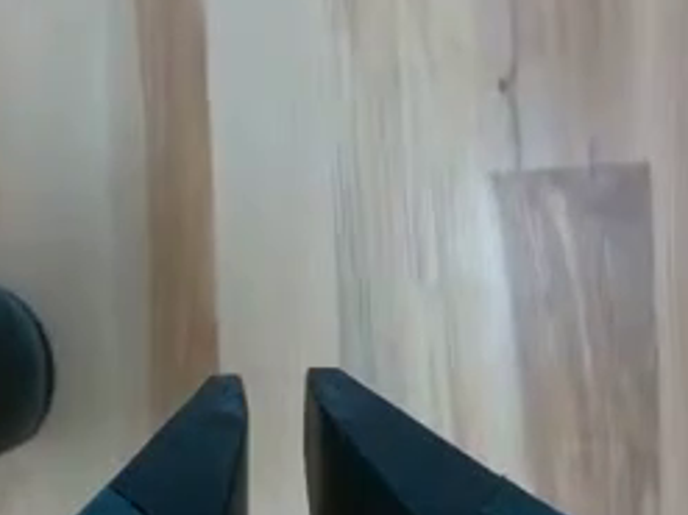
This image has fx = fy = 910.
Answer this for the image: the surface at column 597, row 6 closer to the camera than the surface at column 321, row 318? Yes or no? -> yes
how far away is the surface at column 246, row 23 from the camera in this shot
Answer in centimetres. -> 29.0 cm or so.
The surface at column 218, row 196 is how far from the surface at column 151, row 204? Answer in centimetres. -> About 2.8 cm apart.
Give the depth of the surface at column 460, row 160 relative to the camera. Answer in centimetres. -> Estimated at 26.4 cm.
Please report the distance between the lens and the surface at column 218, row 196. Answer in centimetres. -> Looks like 29.8 cm.
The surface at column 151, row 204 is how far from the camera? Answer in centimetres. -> Its depth is about 30.9 cm.
